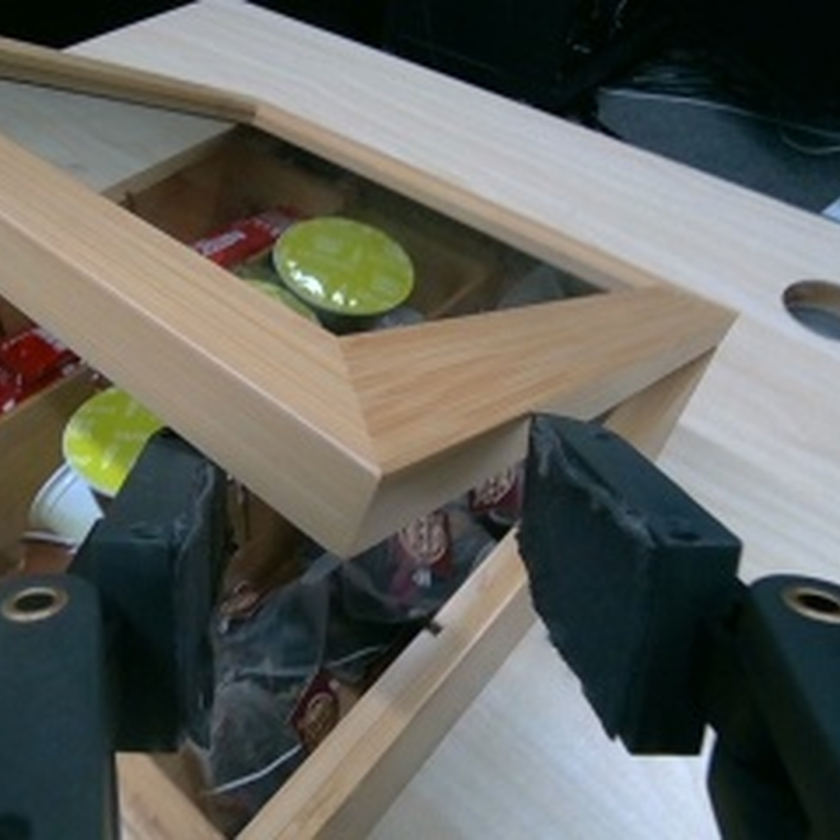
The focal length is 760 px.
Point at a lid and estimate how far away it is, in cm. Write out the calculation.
Location: (344, 267)
Edges: (278, 266), (411, 266)
Size in the image = 411 - 278 = 133 px
True size ~ 5.2 cm
Depth = focal length * true size / size in the image = 760 * 5.2 / 133 = 29.7 cm
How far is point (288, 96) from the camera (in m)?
0.537
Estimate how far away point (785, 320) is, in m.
0.381
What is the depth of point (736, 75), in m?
1.961
